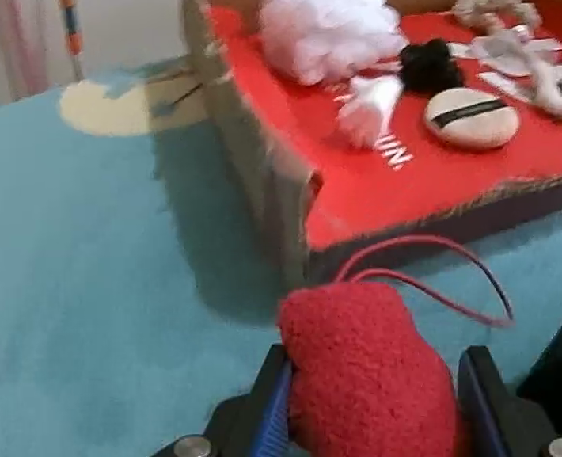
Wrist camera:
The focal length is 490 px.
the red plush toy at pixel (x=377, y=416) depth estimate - 3.6 in.
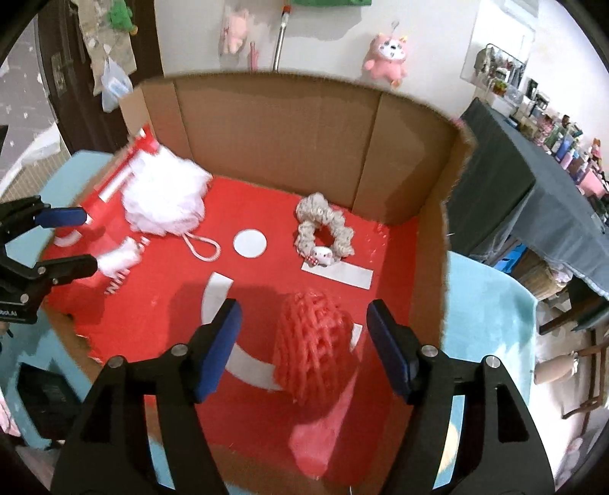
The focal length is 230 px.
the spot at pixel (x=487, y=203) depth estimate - 21.3 in.
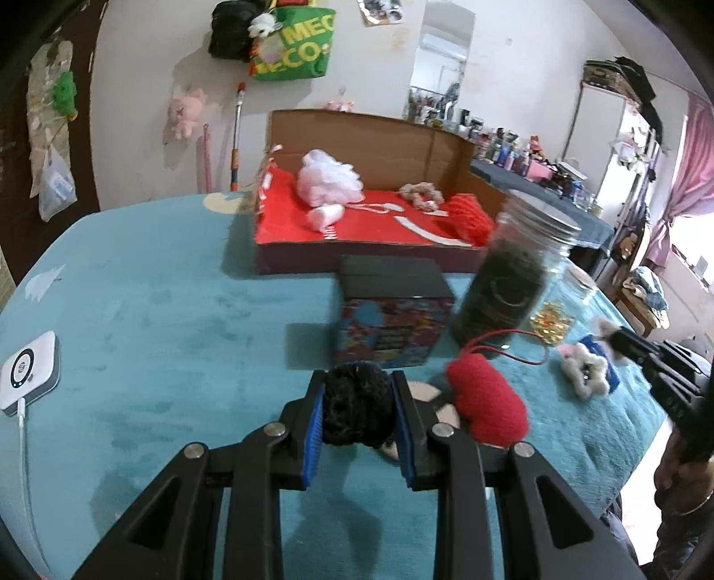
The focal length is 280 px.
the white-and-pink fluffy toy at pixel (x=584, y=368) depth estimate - 7.9 in.
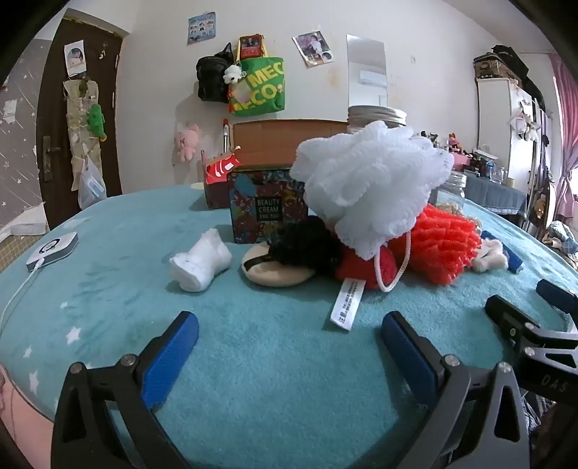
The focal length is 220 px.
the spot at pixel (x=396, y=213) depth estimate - 4.0 in.
